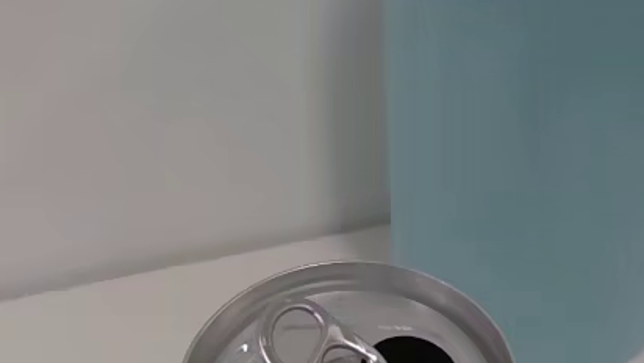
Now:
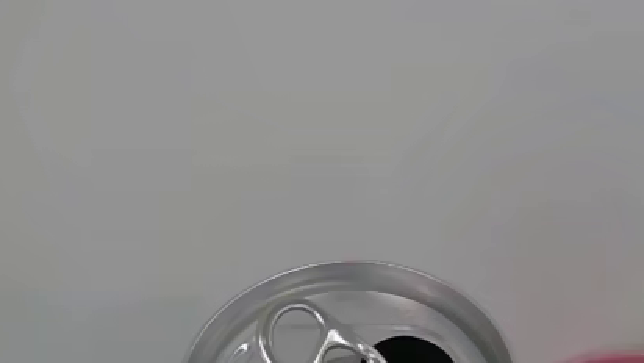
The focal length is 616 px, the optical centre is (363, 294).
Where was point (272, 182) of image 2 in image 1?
out of view
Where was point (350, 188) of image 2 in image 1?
out of view
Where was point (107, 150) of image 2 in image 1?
out of view
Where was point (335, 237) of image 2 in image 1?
out of view
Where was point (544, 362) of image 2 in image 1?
out of view
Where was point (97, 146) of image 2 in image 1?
out of view
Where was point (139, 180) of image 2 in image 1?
out of view
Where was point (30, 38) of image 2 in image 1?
out of view
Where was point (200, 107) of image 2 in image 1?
out of view
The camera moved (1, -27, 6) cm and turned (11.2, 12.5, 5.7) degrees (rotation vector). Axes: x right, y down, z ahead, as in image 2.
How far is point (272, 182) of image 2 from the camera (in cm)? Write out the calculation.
Match in image 1: out of view, so can't triangulate
Depth by eye ≈ 24.3 cm
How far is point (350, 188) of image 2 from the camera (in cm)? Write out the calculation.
Match in image 1: out of view, so can't triangulate
Depth by eye ≈ 26.3 cm
